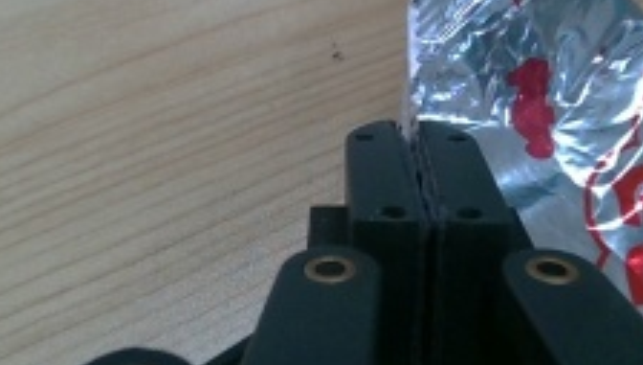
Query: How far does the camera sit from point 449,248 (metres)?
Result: 0.083 metres
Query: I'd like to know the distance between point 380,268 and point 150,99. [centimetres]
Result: 7.6 centimetres
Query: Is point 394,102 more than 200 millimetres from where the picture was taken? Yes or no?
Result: no
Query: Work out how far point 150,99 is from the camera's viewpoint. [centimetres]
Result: 13.9 centimetres
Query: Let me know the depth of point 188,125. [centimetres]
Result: 13.5 centimetres
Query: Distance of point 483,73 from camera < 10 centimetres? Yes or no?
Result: no
